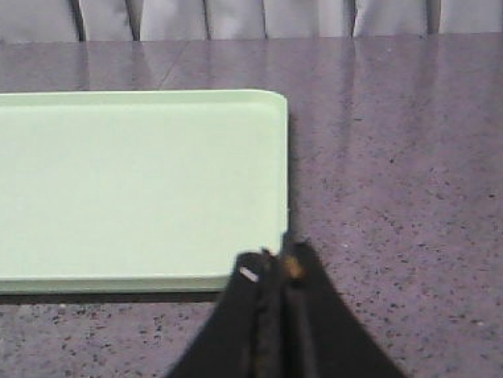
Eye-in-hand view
Tell me the gap between the fingertips and the tray at (60, 188). Answer in a sentence.
I estimate 30.7 centimetres.
